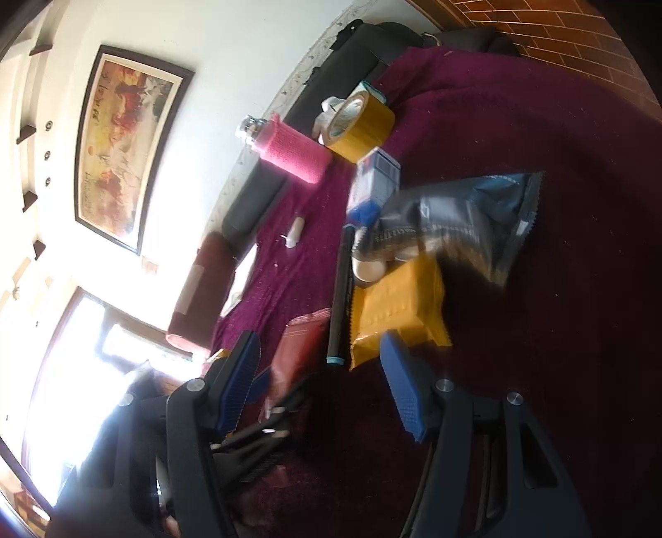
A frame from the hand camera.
### The point at (217, 408) — depth, in centimeters? No need to be exact.
Somewhere near 7 centimeters.

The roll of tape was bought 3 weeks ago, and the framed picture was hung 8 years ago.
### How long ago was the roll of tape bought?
3 weeks ago

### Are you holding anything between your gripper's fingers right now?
No, the gripper's fingers are open and not gripping anything.

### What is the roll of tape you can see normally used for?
It is used for sticking things together or sealing packages.

### Report the depth difference of the point at (341, 192) with respect to the dark foil bag near (464, 215). Measure in centimeters. No need to be exact.
Depth difference is 24 centimeters.

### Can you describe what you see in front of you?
An open gripper with blue pads is over a dark purple cloth holding a yellow packet, a dark foil bag, a roll of tape, a pink bottle-like container and other small items, with a framed picture on the wall behind.

### I'm trying to figure out if the yellow snack packet near (399, 311) or the point at (292, 141) is closer to the camera. Which?
That's the yellow snack packet near (399, 311).

### quick check: the point at (531, 248) or the point at (363, 356) closer to cam?
the point at (531, 248)

